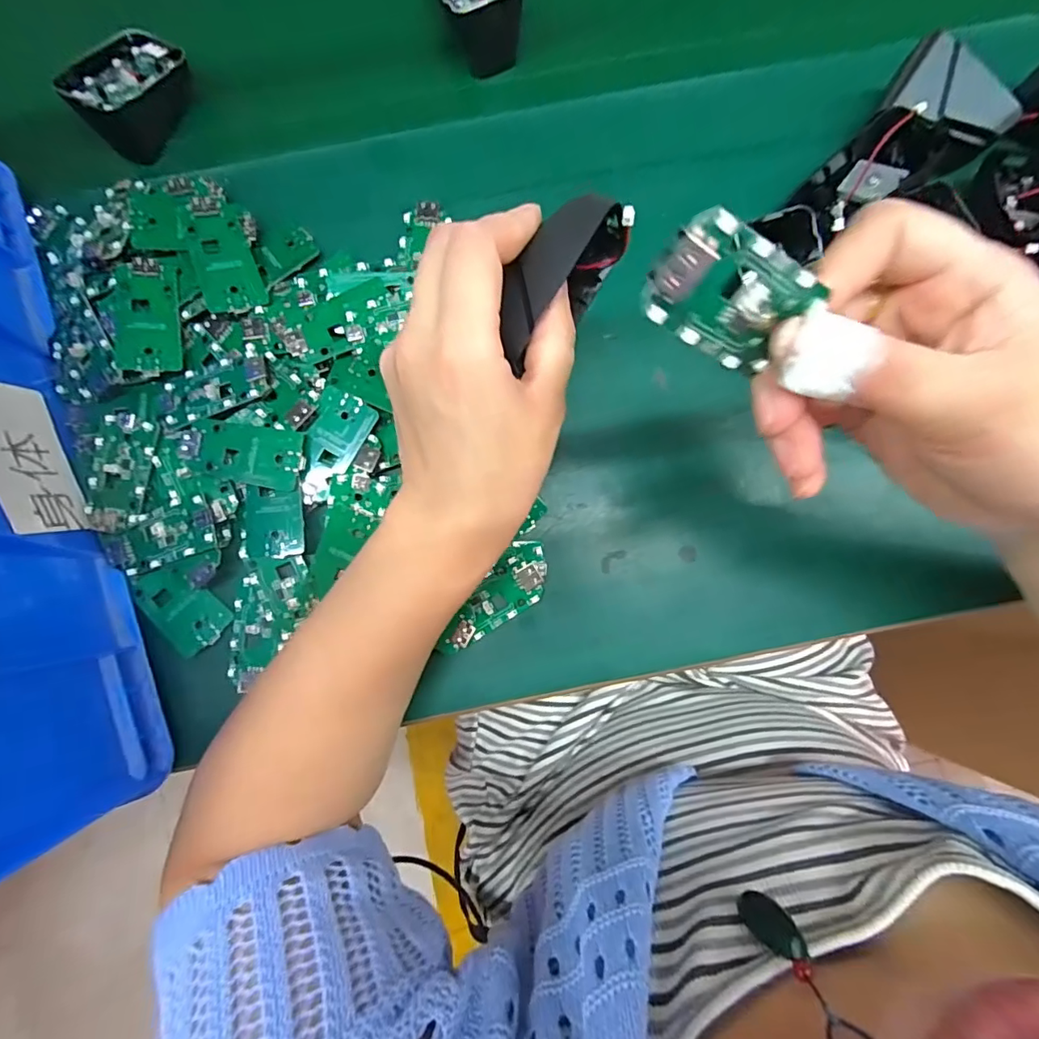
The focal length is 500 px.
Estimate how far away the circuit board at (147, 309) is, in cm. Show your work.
Opposite edges: (139, 257), (148, 377)
True size ~ 6.8 cm
Size in the image = sqrt((148 - 139)**2 + (377 - 257)**2) = 120 px
Distance from the camera = focal length * true size / size in the image = 500 * 6.8 / 120 = 28.3 cm
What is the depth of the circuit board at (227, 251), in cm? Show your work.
Opposite edges: (223, 202), (248, 312)
True size ~ 6.5 cm
Size in the image = sqrt((248 - 223)**2 + (312 - 202)**2) = 113 px
Distance from the camera = focal length * true size / size in the image = 500 * 6.5 / 113 = 28.8 cm
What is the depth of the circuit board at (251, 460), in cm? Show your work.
Opposite edges: (199, 447), (303, 465)
True size ~ 5.7 cm
Size in the image = sqrt((303 - 199)**2 + (465 - 447)**2) = 106 px
Distance from the camera = focal length * true size / size in the image = 500 * 5.7 / 106 = 26.9 cm
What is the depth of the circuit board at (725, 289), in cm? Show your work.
Opposite edges: (652, 267), (769, 356)
True size ~ 4.1 cm
Size in the image = sqrt((769 - 652)**2 + (356 - 267)**2) = 147 px
Distance from the camera = focal length * true size / size in the image = 500 * 4.1 / 147 = 13.9 cm
